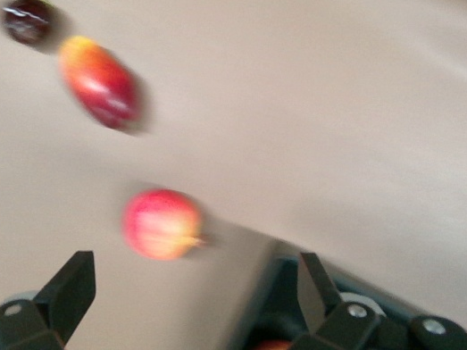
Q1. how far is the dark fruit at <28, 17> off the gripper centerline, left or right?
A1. left by 21.6 centimetres

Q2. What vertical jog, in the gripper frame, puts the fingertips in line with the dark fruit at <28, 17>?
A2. up by 18.5 centimetres

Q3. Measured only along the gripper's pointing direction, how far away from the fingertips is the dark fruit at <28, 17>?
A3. roughly 26.1 centimetres

